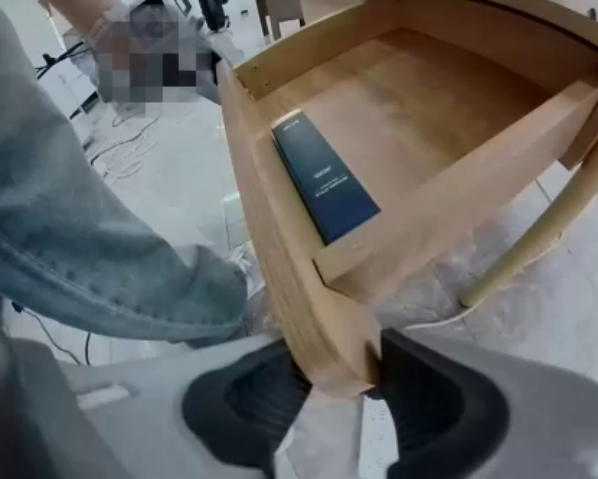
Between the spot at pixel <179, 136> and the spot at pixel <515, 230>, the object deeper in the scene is the spot at pixel <179, 136>.
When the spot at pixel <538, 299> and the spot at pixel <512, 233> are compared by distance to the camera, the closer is the spot at pixel <538, 299>.
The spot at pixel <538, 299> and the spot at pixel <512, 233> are 176mm apart.
